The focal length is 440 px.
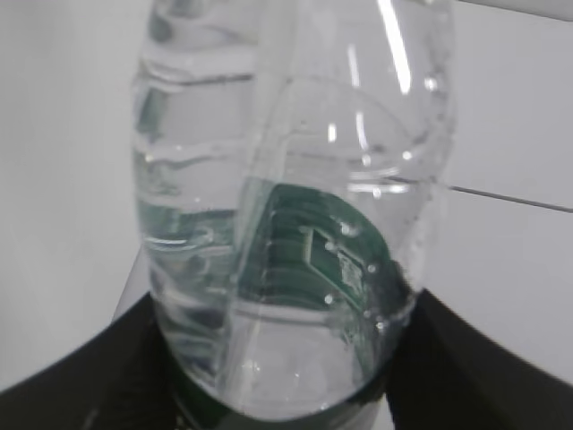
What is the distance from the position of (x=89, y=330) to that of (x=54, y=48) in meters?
0.22

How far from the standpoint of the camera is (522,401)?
0.201 feet

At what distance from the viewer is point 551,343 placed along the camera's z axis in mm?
400

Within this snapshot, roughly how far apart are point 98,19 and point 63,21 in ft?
0.14

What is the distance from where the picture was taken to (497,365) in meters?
0.07

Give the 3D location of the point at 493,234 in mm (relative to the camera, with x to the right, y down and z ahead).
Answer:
(211, 37, 455)

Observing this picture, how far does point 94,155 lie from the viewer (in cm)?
32.1

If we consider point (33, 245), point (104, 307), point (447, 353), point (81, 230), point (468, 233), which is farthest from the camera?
point (468, 233)

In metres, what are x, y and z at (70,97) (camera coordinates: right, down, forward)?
(-0.136, -0.063, 0.276)

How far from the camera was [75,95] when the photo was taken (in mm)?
282

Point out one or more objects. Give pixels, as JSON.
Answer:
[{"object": "bottle", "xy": [286, 223]}]

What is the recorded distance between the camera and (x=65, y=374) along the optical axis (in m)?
0.07

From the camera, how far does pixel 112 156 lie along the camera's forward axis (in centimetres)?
35.2

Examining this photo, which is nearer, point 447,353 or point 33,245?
point 447,353

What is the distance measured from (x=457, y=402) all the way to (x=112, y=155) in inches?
13.23

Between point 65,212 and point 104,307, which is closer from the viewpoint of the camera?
point 65,212

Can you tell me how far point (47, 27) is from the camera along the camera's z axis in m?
0.24

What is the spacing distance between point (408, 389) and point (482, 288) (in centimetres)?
37.6
